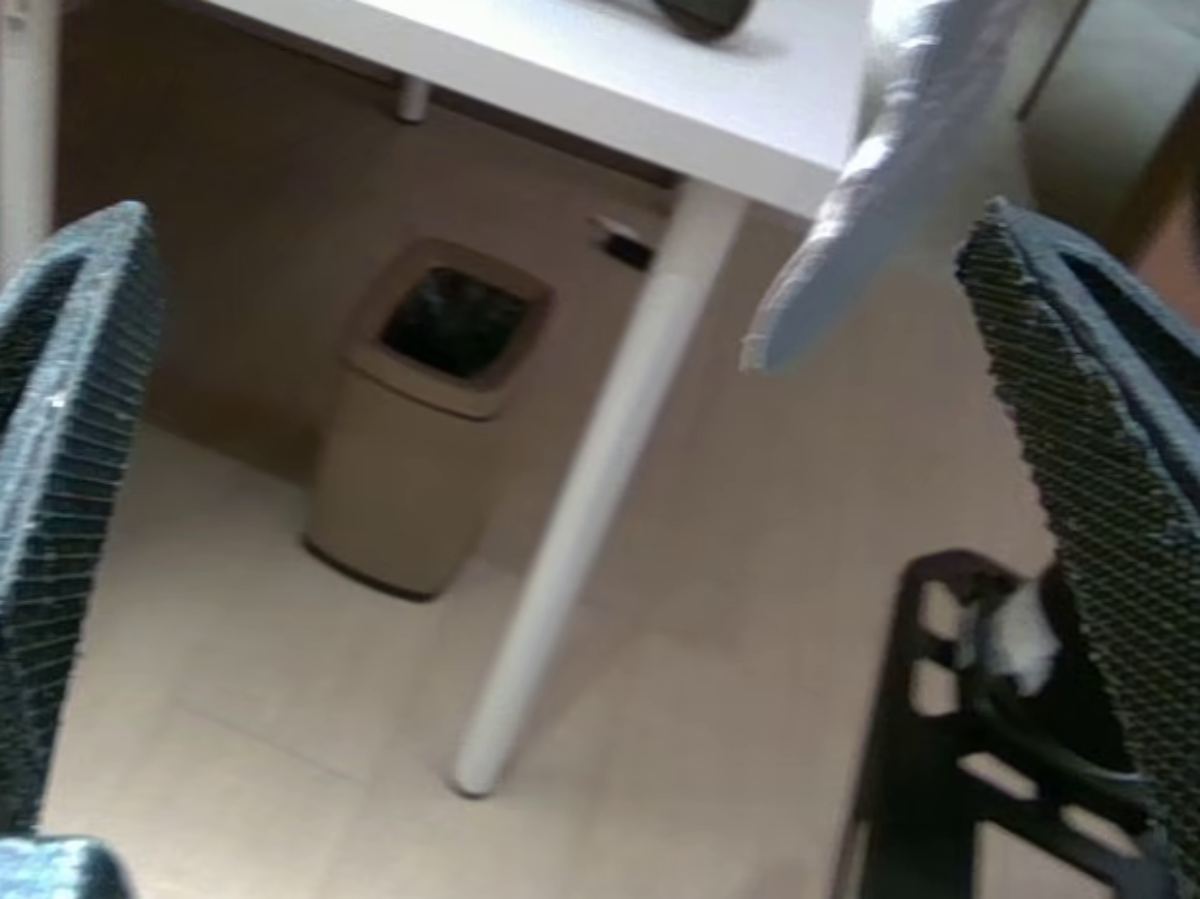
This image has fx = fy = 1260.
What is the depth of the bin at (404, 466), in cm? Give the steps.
Physical size ≈ 34.6 cm
Endpoints: (369, 583), (470, 251)
Size in pixels = √((470 - 369)² + (583 - 251)²) = 347 px
Distance = focal length · physical size / size in pixels = 1260 · 34.6 / 347 = 125.6 cm
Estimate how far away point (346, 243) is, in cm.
166.7
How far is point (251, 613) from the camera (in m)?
1.19
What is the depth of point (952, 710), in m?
0.54
